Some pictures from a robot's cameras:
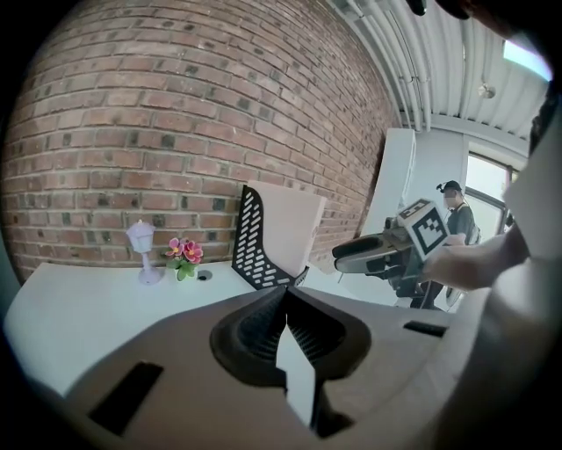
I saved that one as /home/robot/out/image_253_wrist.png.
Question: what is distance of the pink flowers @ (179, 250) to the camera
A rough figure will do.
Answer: I'd say 285 mm.

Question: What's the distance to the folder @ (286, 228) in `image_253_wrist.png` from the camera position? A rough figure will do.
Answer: Somewhere near 336 mm.

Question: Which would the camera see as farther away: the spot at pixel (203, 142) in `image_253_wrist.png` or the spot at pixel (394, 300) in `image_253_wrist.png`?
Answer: The spot at pixel (394, 300) in `image_253_wrist.png` is farther.

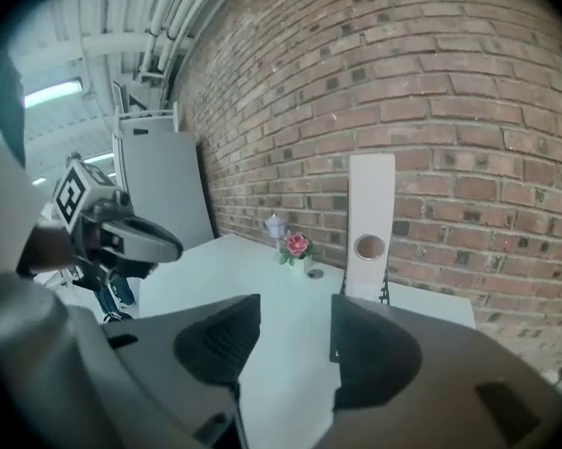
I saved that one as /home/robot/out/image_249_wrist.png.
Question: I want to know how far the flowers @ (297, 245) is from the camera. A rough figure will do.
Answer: Looks like 449 mm.

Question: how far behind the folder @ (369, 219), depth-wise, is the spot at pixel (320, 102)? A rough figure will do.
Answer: Roughly 238 mm.

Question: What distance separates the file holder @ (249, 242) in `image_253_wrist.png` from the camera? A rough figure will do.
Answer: Roughly 407 mm from the viewpoint.

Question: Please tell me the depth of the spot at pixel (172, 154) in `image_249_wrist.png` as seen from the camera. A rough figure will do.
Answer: Its depth is about 851 mm.

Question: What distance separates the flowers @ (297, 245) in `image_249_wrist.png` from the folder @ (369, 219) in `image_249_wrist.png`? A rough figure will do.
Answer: Around 335 mm, point to point.

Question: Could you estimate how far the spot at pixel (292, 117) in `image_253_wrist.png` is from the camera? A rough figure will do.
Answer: Somewhere near 453 mm.

